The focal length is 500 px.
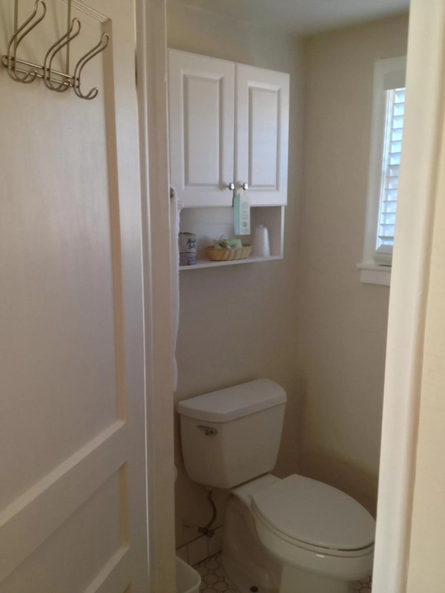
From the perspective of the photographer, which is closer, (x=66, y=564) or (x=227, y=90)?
(x=66, y=564)

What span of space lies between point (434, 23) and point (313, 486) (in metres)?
1.81

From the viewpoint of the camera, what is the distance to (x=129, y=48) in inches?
43.0

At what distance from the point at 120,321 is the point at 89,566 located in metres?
0.52

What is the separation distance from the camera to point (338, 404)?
2.34 meters

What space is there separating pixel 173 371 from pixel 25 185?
0.87 m

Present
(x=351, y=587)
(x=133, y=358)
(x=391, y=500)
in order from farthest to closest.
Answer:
(x=351, y=587)
(x=133, y=358)
(x=391, y=500)

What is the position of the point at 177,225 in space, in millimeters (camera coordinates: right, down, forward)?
(-137, -218, 1547)

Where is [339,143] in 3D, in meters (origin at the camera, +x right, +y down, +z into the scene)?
(0.50, -0.66, 2.18)

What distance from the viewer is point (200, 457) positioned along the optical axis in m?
2.02

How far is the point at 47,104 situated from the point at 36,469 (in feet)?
2.00

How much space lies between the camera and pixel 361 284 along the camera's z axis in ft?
7.20

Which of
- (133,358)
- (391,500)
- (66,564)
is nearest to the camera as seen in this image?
(391,500)

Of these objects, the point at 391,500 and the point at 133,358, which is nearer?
the point at 391,500

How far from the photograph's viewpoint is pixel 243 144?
74.1 inches

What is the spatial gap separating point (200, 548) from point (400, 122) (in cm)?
199

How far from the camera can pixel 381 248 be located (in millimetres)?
2121

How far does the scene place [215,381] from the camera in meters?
2.16

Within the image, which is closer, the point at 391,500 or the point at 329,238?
the point at 391,500

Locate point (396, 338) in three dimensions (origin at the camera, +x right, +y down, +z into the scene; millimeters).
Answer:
(185, 44, 534)

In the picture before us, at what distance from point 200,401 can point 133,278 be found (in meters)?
0.99

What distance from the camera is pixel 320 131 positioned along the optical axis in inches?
87.9

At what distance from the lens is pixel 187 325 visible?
2033 mm
